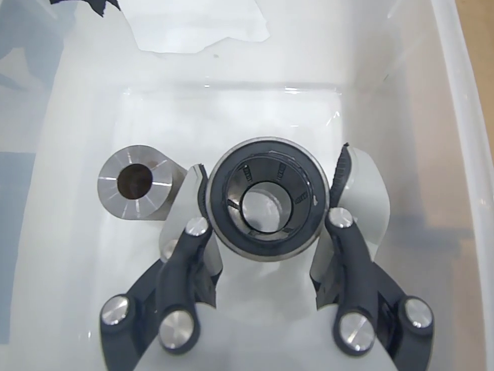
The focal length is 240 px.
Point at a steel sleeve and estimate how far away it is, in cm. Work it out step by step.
Location: (135, 182)
Opposite edges: (122, 218), (153, 148)
Size in the image = √((153 - 122)² + (218 - 148)²) = 77 px
Actual size ≈ 3.8 cm
Distance from the camera = focal length × actual size / size in the image = 240 × 3.8 / 77 = 11.8 cm
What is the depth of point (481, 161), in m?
0.076
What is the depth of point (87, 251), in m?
0.158
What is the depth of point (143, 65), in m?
0.166
